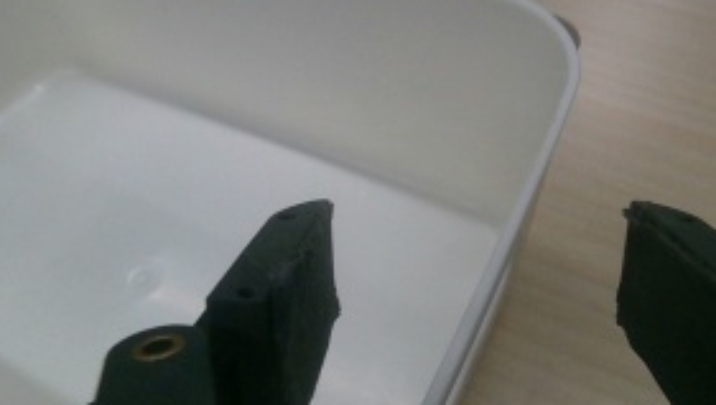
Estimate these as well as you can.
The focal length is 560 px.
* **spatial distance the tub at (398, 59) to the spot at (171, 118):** 13cm
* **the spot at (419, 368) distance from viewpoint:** 19cm
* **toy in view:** no
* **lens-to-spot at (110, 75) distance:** 30cm
